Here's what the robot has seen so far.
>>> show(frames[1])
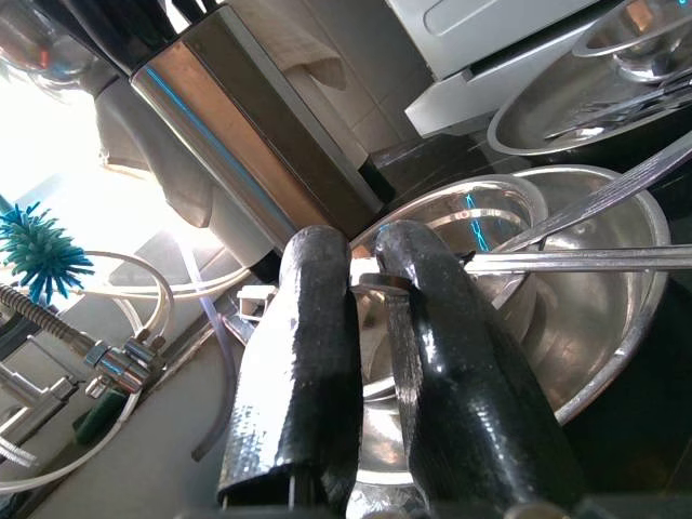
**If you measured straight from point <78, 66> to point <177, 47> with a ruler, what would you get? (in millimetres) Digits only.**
159

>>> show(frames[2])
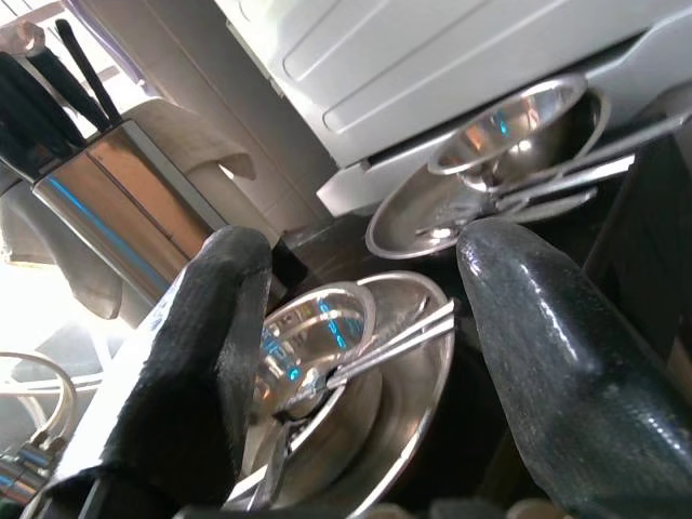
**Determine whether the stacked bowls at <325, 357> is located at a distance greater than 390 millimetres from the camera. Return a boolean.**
False

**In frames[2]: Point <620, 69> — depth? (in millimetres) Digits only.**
322

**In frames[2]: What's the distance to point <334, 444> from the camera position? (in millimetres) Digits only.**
188

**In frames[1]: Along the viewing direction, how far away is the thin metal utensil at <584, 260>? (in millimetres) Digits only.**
129

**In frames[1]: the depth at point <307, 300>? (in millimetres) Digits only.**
67

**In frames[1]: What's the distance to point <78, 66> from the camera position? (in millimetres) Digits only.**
435

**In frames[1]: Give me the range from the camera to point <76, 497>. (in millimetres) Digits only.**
494

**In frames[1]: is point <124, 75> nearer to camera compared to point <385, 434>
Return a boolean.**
False

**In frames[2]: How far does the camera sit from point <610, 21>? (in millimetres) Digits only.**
316

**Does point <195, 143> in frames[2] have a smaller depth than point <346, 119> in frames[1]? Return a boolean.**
True

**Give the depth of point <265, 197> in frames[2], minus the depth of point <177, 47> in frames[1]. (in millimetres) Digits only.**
370

